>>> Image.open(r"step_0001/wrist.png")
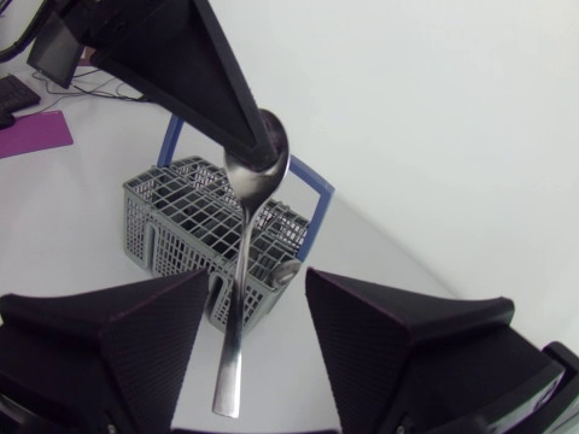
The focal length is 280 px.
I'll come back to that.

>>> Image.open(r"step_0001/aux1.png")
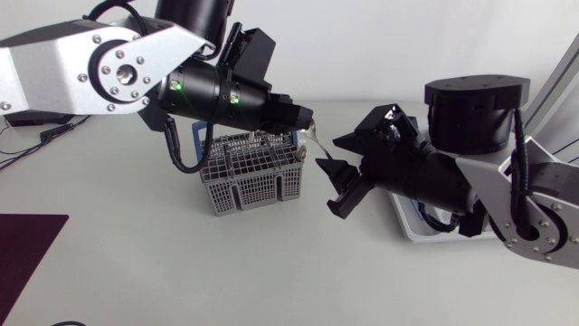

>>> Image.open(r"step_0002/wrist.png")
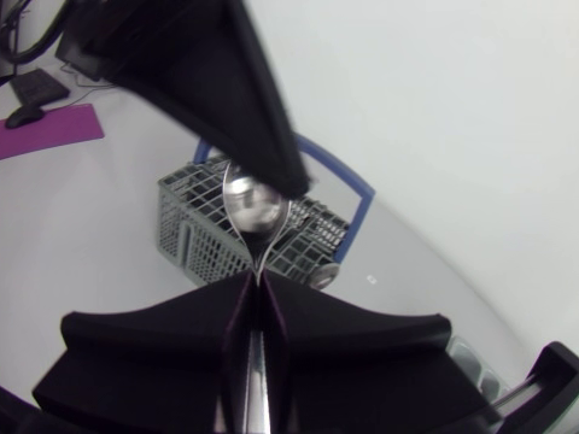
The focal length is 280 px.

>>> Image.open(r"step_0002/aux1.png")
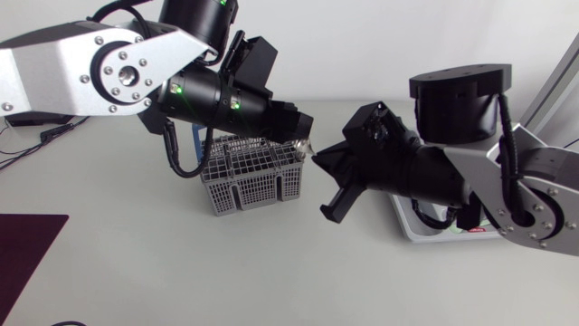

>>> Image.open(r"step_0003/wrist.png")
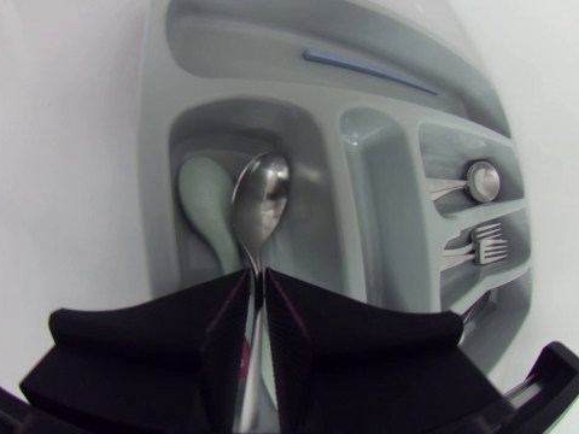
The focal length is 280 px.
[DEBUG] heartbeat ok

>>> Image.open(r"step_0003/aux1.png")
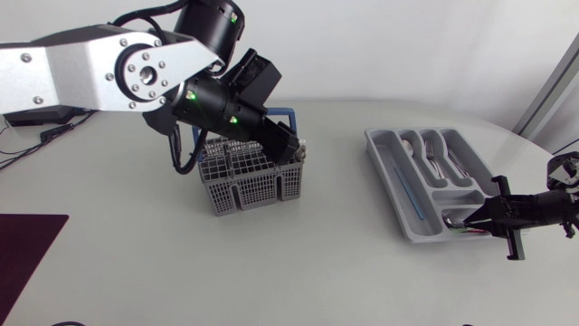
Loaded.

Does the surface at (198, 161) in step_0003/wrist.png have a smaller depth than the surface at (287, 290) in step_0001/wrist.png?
yes
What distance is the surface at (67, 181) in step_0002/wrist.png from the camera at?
37.6 centimetres
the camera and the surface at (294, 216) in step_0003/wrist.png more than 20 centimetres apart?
no
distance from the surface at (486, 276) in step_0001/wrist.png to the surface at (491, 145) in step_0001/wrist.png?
32.1 centimetres
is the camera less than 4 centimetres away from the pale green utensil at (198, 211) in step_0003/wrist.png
no
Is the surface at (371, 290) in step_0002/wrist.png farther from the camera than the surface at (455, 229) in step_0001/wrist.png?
no
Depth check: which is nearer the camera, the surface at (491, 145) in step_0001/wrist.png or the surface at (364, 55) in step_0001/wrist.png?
the surface at (491, 145) in step_0001/wrist.png
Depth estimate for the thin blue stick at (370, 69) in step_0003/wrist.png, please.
18.4 centimetres
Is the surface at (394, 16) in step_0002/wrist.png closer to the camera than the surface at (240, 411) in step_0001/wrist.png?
no
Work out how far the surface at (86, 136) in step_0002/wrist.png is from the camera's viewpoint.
49.0 centimetres
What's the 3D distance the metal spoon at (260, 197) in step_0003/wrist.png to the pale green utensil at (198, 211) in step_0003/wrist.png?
2.6 centimetres
